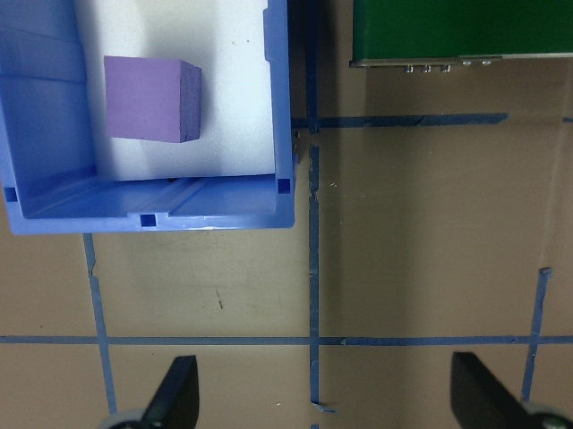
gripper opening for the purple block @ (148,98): 7.6 centimetres.
